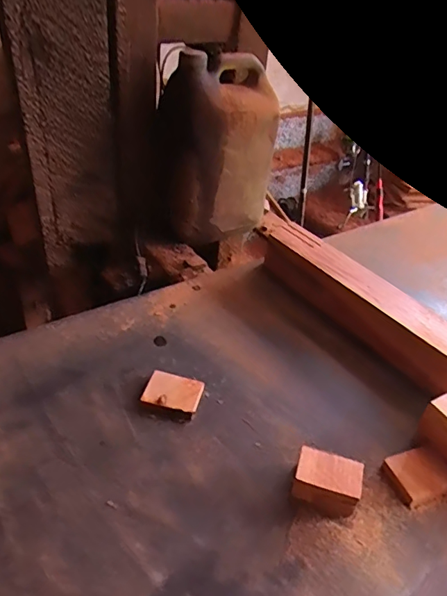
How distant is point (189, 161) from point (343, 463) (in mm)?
498

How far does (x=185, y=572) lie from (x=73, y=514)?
10.4cm

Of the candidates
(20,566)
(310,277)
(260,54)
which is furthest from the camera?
(260,54)

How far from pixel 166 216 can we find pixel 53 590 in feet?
1.844

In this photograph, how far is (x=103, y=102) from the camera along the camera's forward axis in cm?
69.6

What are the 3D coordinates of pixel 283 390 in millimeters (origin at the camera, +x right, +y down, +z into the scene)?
(65, 100, 516)

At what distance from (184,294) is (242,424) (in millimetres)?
213

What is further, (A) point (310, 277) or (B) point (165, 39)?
(B) point (165, 39)

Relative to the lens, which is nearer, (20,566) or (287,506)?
(20,566)

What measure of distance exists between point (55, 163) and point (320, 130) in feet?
4.560

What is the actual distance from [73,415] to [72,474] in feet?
0.195

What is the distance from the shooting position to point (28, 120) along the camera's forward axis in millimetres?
652

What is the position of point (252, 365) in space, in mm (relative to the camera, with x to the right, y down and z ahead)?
(33, 76, 542)

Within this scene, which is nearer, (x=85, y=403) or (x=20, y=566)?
(x=20, y=566)

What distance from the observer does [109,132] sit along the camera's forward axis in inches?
28.66

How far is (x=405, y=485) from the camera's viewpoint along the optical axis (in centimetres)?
43.1

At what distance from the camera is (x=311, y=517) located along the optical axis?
40.8 cm

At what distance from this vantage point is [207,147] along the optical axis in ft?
2.336

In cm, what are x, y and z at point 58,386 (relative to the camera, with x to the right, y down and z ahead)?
(-16.8, 9.0, 48.7)

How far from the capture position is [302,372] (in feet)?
1.773

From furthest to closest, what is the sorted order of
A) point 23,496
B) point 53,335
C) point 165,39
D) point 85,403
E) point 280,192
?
point 280,192 → point 165,39 → point 53,335 → point 85,403 → point 23,496

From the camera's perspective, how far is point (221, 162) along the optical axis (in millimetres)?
730

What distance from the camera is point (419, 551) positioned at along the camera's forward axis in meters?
0.393
